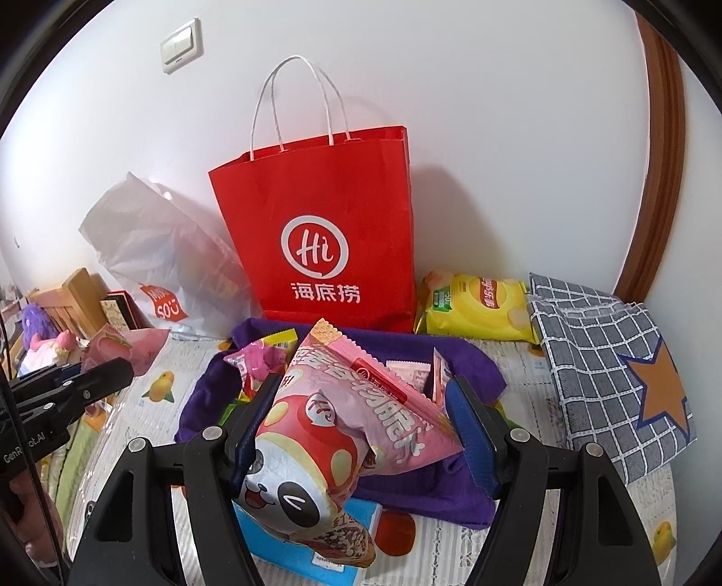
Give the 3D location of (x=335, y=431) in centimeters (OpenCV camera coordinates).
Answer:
(-0.9, 3.6, 7.3)

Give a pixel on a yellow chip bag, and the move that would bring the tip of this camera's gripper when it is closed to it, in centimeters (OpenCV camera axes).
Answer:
(478, 311), offset (15.3, -2.9, 23.2)

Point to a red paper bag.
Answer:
[324,225]

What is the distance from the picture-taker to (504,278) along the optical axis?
16.09 inches

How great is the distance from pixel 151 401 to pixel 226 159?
1.355ft

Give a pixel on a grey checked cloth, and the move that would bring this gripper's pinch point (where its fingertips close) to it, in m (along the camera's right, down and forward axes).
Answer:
(599, 361), offset (0.328, 0.041, 0.154)

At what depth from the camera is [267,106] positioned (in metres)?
0.305

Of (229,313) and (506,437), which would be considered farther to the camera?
(229,313)

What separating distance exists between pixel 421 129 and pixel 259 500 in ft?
1.323

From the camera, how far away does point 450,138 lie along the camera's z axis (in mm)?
318

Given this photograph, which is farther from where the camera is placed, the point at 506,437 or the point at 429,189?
the point at 429,189

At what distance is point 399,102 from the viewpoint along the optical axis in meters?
0.294

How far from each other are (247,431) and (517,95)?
0.445m

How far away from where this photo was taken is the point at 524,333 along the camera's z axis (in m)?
0.344

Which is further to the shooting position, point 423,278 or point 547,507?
point 423,278

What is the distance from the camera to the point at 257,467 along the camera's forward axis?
0.210 ft

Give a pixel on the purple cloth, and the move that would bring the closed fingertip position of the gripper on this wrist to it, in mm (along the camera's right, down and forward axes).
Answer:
(203, 396), offset (-214, 81, 175)

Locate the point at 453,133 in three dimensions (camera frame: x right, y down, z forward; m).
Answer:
(0.118, -0.235, 0.312)

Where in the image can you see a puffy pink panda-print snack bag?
[324, 428]

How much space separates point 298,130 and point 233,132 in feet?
0.363

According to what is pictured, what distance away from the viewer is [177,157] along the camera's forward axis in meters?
0.356

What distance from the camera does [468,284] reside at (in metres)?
0.389
